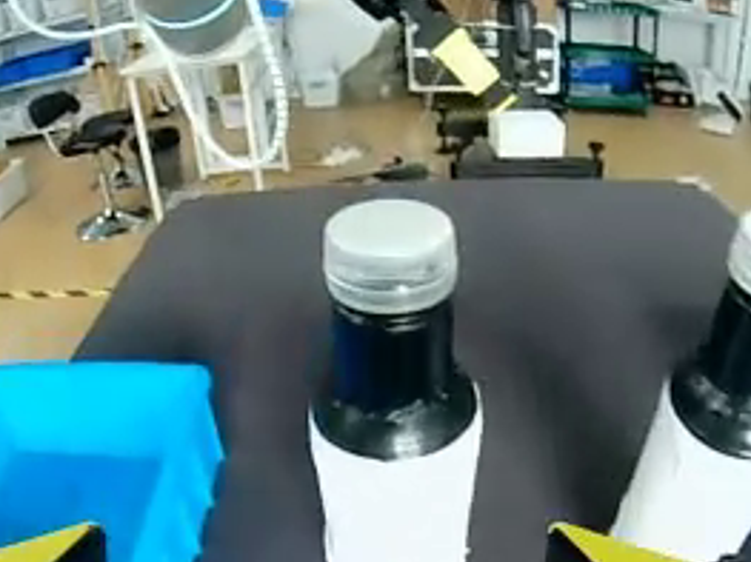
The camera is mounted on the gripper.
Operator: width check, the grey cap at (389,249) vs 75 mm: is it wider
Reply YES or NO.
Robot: NO
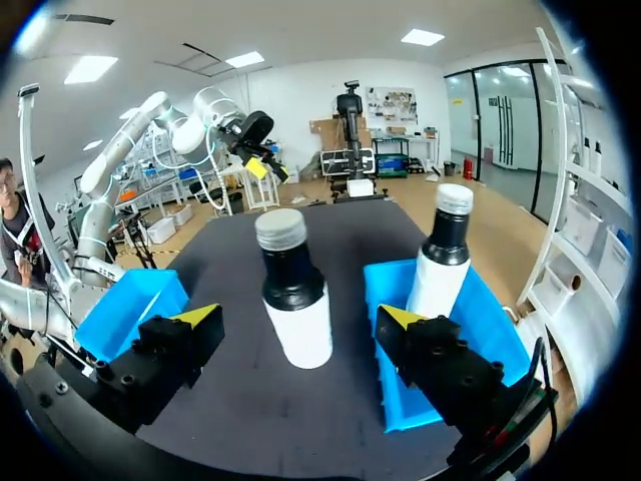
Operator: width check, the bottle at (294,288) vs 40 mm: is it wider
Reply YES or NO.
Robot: YES
